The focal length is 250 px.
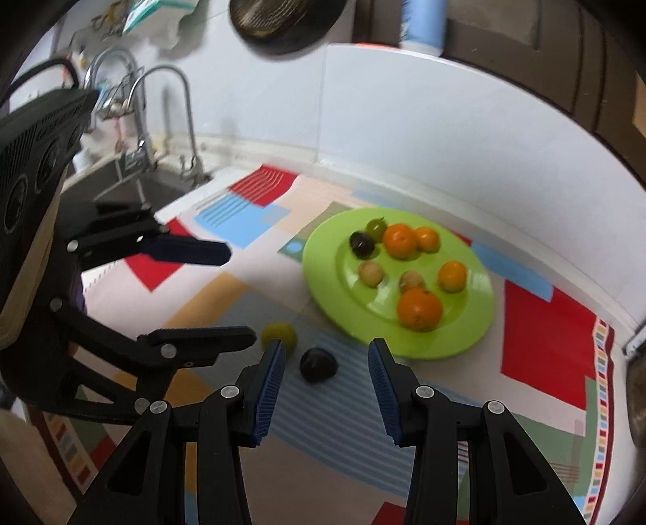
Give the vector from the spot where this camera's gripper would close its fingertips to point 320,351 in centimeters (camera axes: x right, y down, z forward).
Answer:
(-0.6, 1.9, 5.1)

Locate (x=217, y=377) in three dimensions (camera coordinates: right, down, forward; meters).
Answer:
(-0.088, 0.080, 0.174)

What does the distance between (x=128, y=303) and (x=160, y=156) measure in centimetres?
56.3

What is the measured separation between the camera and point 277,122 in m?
0.365

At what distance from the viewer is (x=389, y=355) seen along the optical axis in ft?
0.330

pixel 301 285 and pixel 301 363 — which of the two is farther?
pixel 301 285

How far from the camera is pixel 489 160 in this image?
9.54 inches

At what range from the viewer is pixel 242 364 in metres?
0.185

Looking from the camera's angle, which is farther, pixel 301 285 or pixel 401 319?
pixel 301 285

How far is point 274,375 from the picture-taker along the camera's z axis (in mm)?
100

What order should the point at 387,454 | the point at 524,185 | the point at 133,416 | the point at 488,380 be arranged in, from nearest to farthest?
the point at 133,416
the point at 387,454
the point at 488,380
the point at 524,185

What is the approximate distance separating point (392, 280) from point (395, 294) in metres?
0.019

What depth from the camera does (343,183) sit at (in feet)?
1.200

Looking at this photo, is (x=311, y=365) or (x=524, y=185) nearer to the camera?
(x=311, y=365)

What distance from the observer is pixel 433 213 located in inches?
12.63

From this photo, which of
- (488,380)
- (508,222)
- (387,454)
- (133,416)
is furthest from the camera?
(508,222)

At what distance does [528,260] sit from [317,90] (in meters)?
0.398

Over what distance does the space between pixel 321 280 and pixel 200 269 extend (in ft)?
0.453

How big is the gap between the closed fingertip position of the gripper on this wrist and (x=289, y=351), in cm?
6.7

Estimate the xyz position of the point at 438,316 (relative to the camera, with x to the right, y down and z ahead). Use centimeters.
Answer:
(9.4, 3.3, 19.4)

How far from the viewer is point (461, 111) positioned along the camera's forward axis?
0.222m

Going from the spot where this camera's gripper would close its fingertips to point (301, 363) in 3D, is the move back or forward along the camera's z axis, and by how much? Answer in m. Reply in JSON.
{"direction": "forward", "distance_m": 0.047}

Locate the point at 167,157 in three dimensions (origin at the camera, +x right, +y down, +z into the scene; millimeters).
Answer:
(-442, -334, 527)

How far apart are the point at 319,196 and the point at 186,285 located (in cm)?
23.1

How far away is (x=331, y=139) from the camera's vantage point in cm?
34.4

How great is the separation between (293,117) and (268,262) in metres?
0.259

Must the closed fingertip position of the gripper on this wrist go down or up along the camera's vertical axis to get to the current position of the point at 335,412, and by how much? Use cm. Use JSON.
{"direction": "down", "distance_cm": 6.4}
